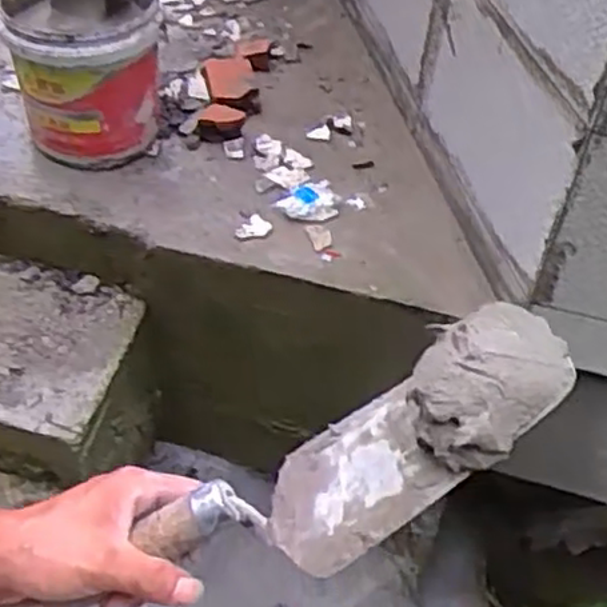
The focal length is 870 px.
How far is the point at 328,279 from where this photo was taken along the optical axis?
1473mm

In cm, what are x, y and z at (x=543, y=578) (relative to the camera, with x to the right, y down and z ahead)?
(73.4, 83.8, 268.7)

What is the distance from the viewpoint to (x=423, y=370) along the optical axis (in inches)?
19.90

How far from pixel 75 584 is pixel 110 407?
3.140ft

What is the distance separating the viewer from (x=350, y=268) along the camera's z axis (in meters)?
1.506

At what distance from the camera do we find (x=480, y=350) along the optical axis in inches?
19.60

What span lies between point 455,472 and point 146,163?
1.223 metres

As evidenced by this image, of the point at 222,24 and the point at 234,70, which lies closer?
the point at 234,70

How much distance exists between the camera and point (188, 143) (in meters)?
1.689

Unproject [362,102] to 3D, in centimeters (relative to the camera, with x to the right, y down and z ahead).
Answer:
(14.0, -48.0, 204.5)

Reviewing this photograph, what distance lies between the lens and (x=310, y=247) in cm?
150.2

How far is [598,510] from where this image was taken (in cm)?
238.9

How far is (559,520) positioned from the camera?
7.955 feet

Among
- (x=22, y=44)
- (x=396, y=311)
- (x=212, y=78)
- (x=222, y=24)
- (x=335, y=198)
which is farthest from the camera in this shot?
(x=222, y=24)

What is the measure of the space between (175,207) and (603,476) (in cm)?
94.5

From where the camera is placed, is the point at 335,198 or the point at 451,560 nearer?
the point at 335,198

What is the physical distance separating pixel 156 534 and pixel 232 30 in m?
1.760

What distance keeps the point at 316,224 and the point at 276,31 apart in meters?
0.801

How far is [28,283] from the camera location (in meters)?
1.532

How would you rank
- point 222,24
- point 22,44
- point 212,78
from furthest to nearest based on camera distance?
point 222,24 > point 212,78 > point 22,44

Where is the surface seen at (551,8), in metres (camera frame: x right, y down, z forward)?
(0.359, -0.427, 1.238)

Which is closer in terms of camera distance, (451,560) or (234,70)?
(234,70)

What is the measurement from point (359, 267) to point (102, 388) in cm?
48.1
